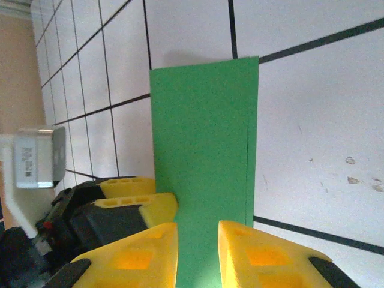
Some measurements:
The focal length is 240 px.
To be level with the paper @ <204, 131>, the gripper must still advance 94mm.
